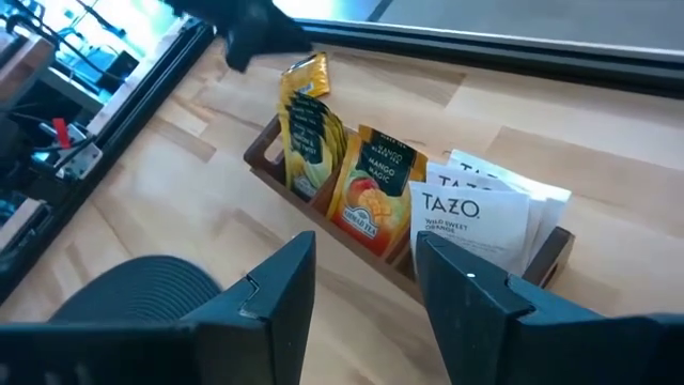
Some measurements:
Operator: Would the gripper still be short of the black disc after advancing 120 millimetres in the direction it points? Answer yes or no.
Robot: yes
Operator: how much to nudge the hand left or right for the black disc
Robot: I'd say 211 millimetres to the left.
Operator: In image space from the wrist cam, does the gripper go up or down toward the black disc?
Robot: Move down in the image.
